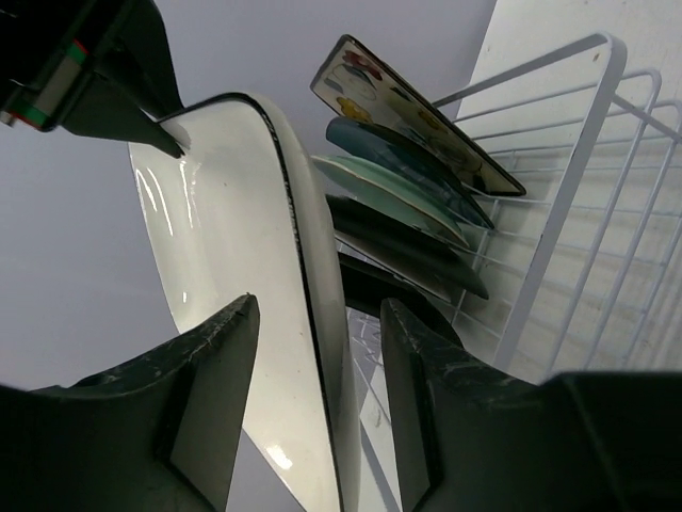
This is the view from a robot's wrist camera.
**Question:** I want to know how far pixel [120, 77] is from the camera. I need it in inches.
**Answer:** That's 6.3 in.

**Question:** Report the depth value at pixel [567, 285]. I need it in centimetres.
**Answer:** Its depth is about 32.6 cm.

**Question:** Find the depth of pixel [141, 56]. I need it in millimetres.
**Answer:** Maybe 156 mm.

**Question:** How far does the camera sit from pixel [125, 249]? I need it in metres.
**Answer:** It's about 0.530 m away.

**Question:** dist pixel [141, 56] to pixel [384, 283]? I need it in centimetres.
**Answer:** ~29.0 cm

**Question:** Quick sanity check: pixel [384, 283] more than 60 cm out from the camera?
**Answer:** No

